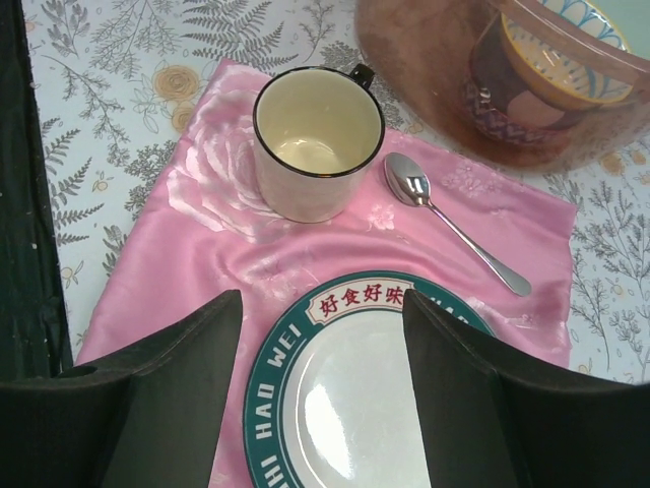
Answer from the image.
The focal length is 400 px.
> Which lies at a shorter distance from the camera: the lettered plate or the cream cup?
lettered plate
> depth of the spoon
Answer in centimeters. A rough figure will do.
34
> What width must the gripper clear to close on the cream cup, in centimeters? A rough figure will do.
8
